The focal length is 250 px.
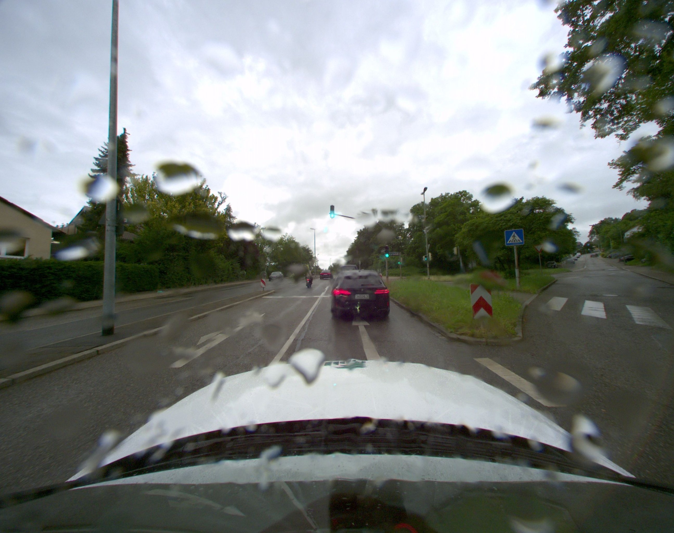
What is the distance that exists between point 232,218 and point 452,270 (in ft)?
126

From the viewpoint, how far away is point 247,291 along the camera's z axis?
1704cm

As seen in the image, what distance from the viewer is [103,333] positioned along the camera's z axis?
6.04 m

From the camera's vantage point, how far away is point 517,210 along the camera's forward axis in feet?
50.8

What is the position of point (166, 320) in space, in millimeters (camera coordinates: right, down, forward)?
(-5186, 1620, 7479)

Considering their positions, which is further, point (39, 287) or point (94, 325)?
point (39, 287)

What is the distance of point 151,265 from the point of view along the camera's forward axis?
19.5 m

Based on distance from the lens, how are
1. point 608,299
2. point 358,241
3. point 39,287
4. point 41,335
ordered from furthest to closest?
point 358,241, point 39,287, point 608,299, point 41,335

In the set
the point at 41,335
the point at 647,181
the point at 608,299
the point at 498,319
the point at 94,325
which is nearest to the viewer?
the point at 498,319

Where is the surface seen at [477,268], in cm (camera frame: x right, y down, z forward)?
(2636, 58, 4904)

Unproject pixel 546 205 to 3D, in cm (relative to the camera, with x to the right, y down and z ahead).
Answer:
(1257, -362, 1548)

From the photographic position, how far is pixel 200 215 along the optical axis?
2397 centimetres

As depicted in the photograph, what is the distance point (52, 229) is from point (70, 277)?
1005 centimetres

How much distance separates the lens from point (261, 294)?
48.7ft

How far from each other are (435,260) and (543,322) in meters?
42.6

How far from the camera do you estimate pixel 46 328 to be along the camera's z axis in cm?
773

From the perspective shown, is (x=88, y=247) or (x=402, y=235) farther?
(x=402, y=235)

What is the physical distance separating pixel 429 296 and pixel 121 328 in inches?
370

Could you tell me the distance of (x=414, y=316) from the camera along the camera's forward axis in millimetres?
7905

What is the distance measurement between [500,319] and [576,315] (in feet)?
11.7

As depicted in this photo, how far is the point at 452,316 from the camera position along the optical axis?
221 inches

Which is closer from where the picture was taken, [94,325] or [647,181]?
[94,325]

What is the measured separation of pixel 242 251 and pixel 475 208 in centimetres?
3659
